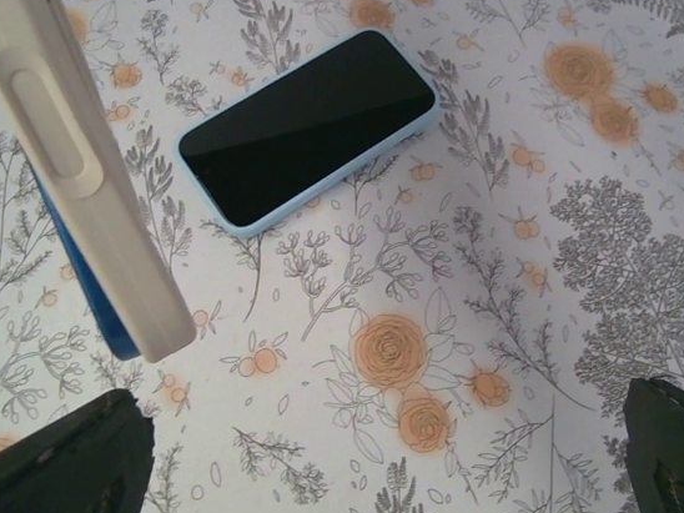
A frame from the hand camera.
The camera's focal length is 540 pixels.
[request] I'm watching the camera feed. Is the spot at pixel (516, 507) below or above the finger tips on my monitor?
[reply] below
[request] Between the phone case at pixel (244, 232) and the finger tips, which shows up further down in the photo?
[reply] the finger tips
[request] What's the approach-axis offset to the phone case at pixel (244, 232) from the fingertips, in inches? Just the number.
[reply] 7.4
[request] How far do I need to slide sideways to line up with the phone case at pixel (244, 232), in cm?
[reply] left: 8.2
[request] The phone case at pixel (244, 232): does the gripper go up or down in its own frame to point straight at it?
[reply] down
